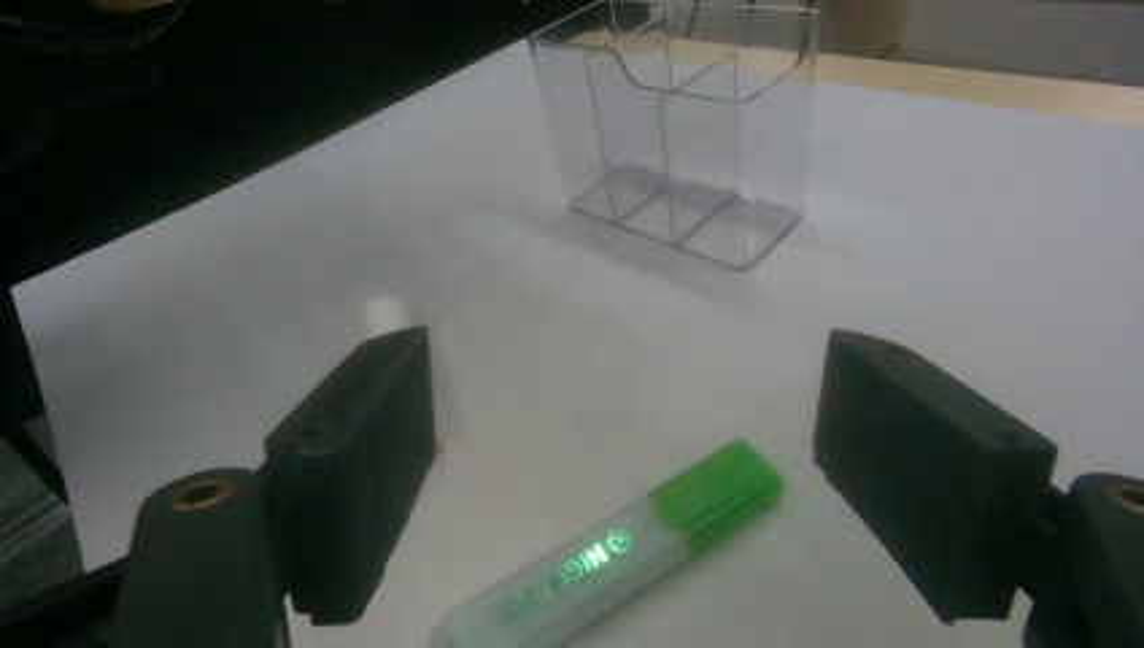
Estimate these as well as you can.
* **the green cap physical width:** 2.3 centimeters
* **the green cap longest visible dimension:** 3.8 centimeters
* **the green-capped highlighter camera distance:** 17.2 centimeters
